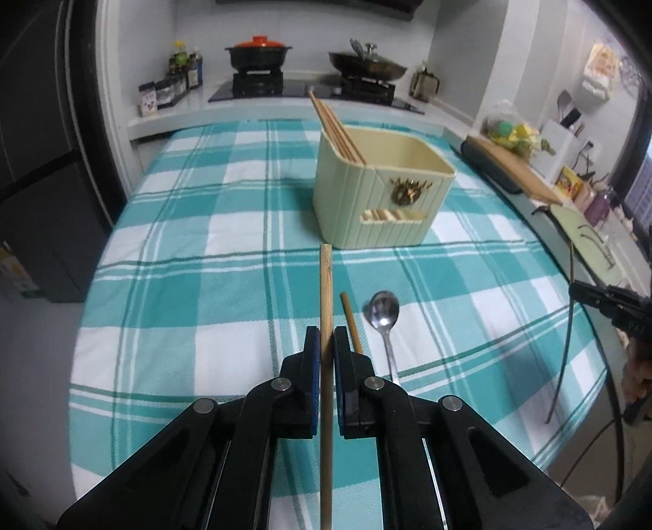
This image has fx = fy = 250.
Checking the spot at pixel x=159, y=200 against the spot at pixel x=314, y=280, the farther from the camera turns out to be the spot at pixel x=159, y=200.
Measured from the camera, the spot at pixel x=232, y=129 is 55.4 centimeters away.
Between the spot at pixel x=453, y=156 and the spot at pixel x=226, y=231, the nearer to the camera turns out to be the spot at pixel x=226, y=231.
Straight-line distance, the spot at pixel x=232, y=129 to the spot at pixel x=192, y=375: 59.6 centimeters.
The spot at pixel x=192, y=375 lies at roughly 20.1 centimeters from the camera.
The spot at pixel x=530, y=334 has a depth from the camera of 27.3 centimeters.
